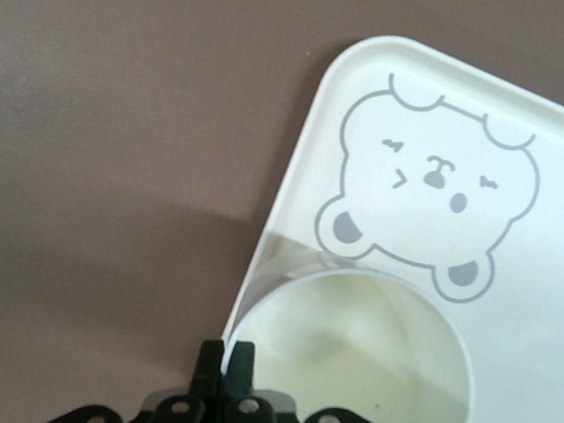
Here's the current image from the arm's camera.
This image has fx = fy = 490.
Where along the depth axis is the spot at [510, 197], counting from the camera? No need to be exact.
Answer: About 0.24 m from the camera.
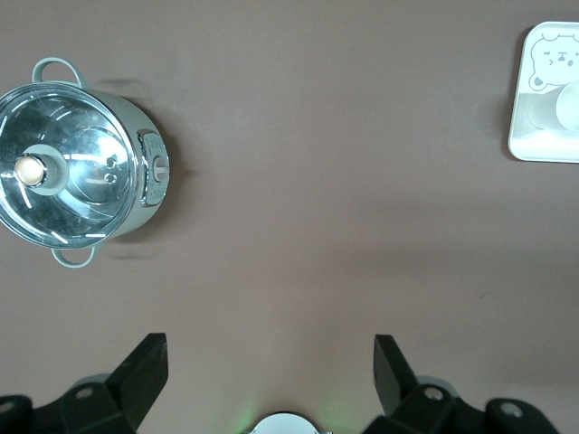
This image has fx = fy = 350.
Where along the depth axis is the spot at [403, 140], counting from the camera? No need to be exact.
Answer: About 0.61 m from the camera.
